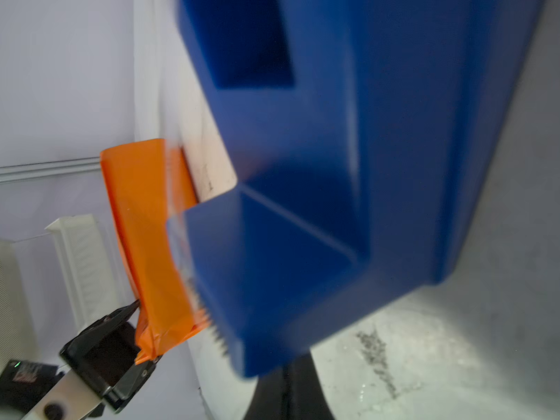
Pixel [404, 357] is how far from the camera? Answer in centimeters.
Roughly 9.3 centimeters.

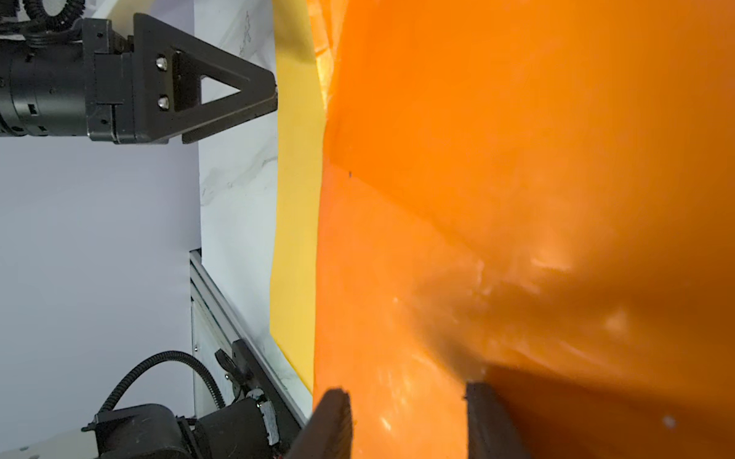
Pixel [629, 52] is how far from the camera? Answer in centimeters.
Roughly 6.2 centimeters.

